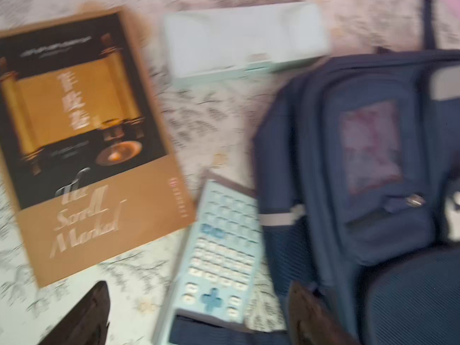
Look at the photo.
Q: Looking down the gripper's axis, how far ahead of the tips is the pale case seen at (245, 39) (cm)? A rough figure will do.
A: 22
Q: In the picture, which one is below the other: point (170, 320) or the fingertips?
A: point (170, 320)
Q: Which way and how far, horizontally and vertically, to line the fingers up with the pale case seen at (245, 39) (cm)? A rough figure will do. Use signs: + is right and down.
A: [5, -8]
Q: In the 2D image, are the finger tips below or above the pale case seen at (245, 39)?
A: below
